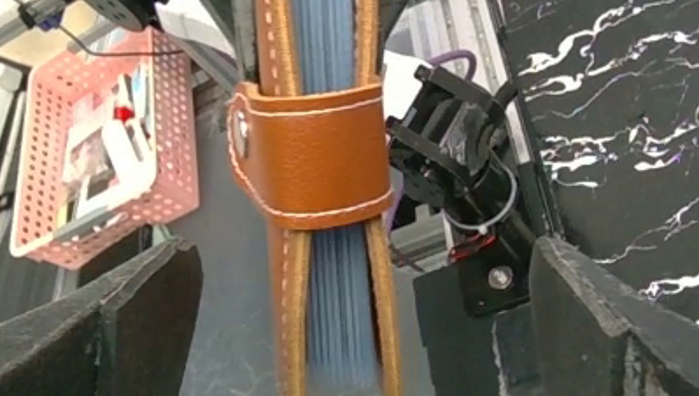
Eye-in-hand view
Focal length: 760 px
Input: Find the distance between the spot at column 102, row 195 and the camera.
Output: 35.5 in
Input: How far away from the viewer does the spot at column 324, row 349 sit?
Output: 5.3 in
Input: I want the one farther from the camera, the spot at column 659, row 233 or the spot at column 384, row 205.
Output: the spot at column 659, row 233
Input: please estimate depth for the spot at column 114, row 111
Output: 37.8 in
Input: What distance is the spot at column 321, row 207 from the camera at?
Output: 5.0 in
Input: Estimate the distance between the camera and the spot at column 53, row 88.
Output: 40.6 in
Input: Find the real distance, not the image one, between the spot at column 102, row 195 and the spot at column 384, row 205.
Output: 32.5 in
